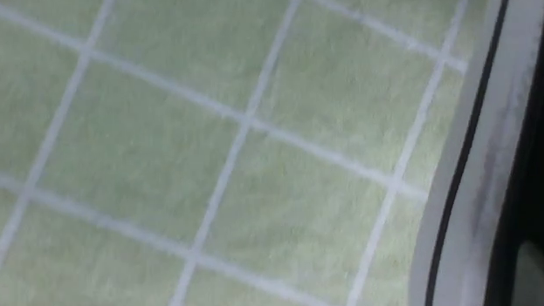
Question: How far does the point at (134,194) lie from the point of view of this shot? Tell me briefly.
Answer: Maybe 8.5 inches.

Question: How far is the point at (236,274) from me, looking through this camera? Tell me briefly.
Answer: Around 8.8 inches.

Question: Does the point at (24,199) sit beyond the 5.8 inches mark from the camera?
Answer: Yes.

